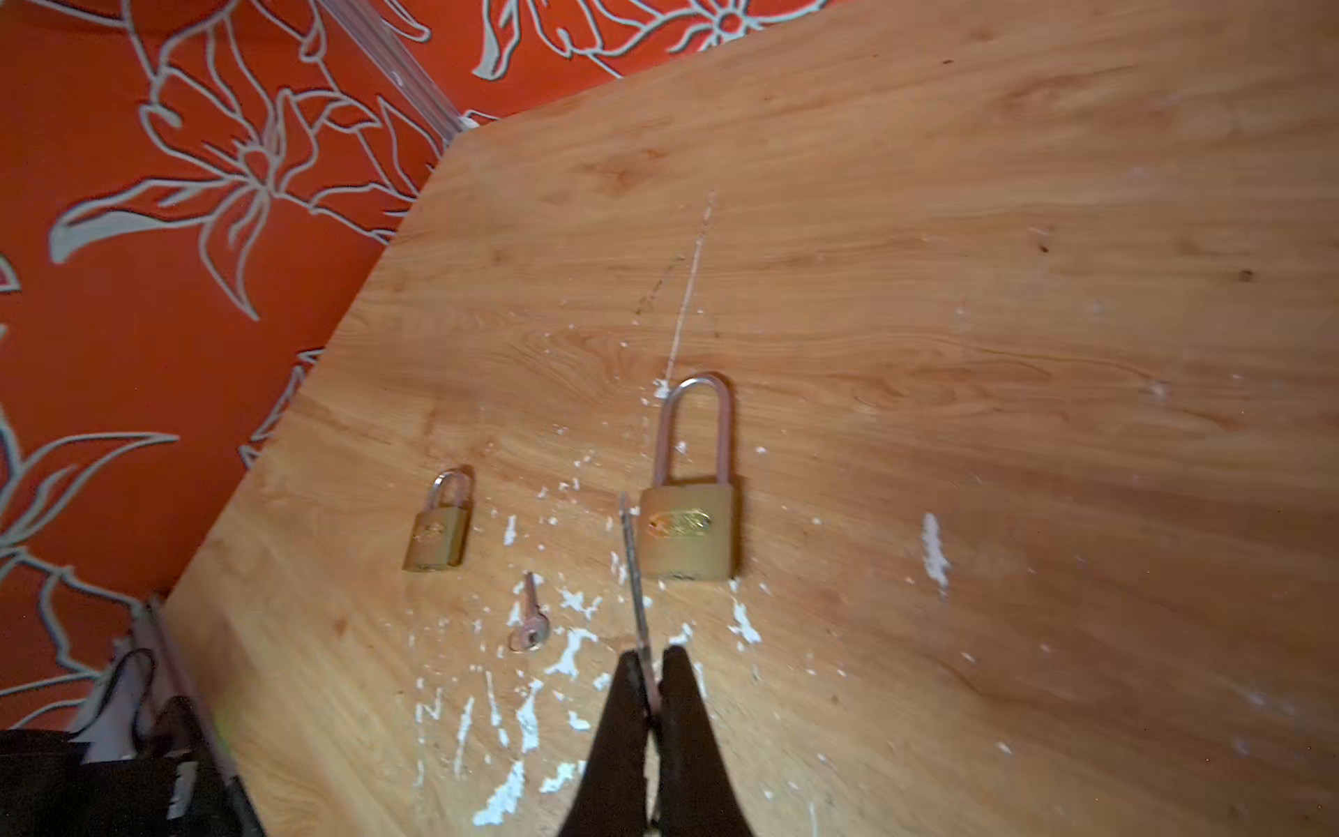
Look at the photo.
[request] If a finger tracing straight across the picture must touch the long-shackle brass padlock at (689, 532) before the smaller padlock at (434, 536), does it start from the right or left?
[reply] Right
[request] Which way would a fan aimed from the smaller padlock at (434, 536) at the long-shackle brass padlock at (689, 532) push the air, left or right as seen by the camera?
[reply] Right
